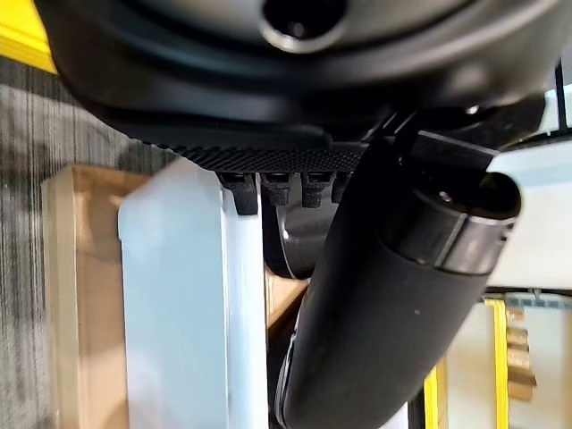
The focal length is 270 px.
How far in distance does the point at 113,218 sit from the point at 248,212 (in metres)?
0.293

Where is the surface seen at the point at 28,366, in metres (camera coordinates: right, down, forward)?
(-0.440, 0.230, 0.432)

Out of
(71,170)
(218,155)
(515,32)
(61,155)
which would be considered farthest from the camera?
(61,155)

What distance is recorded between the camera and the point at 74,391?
1.242 feet

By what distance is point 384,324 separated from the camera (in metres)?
0.061

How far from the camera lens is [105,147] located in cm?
52.8

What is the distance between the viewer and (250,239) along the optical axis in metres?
0.201

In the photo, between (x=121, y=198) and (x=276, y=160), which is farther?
(x=121, y=198)

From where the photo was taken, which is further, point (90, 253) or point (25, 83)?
point (25, 83)

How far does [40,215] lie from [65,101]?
8.25 inches

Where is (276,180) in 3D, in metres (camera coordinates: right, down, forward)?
(-0.012, -0.024, 0.146)

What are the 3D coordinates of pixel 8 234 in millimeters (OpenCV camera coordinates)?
(-455, 15, 419)

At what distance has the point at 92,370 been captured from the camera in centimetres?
37.7

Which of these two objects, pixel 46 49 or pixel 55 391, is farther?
pixel 55 391

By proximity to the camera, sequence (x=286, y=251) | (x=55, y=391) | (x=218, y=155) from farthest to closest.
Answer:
(x=55, y=391)
(x=286, y=251)
(x=218, y=155)

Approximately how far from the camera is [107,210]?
1.226ft

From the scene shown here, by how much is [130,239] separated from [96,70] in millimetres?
350

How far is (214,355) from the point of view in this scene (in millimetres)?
212

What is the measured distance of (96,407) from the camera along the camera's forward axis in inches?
14.96

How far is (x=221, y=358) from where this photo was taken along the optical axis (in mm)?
205

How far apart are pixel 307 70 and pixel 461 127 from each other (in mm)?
31

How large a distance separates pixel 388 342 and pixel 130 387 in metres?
0.456

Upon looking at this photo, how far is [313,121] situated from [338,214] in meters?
0.024
